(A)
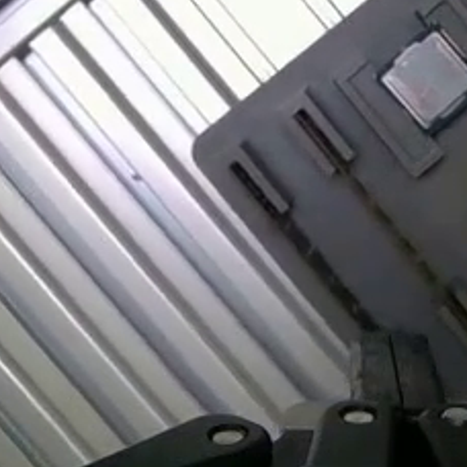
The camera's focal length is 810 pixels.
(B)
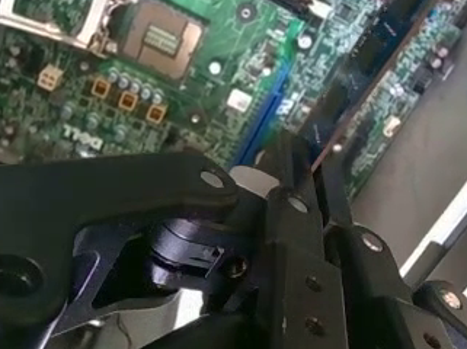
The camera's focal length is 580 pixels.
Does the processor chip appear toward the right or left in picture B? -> Left
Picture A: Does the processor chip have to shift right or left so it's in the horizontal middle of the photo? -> Left
